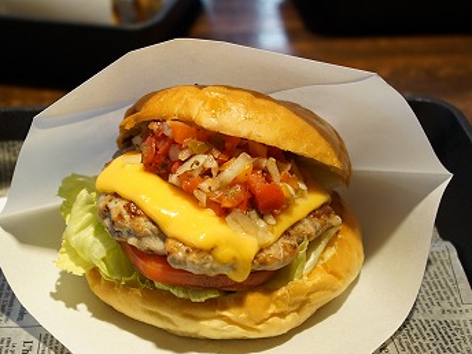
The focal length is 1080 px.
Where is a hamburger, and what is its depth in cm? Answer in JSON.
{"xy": [214, 214], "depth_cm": 41.9}
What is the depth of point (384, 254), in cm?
47.2
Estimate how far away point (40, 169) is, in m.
0.472
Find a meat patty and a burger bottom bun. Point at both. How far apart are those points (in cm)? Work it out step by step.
Meat patty: at (202, 260), depth ≈ 41.3 cm
Burger bottom bun: at (246, 303), depth ≈ 42.9 cm
Gap across the image ≈ 2.5 cm
Depth gap = 42.9 − 41.3 = 1.6 cm
Straight-line distance = √(gap across the image² + depth gap²) = √(2.5² + 1.6²) = 3.0 cm
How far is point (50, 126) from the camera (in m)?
0.464
